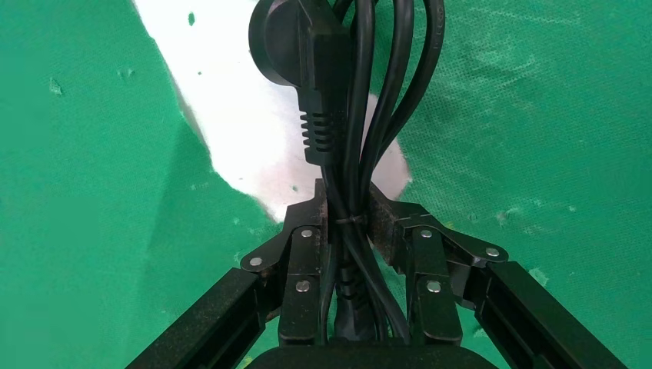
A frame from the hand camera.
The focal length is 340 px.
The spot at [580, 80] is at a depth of 13.9 centimetres.
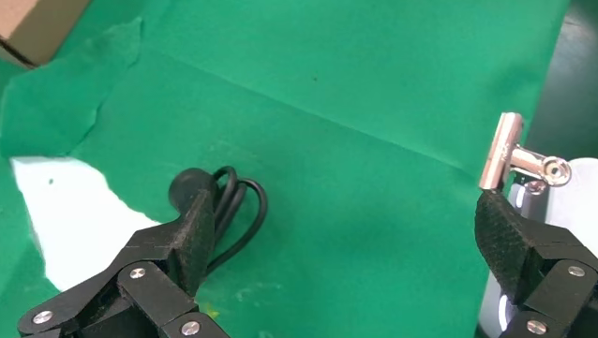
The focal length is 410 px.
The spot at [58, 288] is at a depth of 31.0 centimetres.
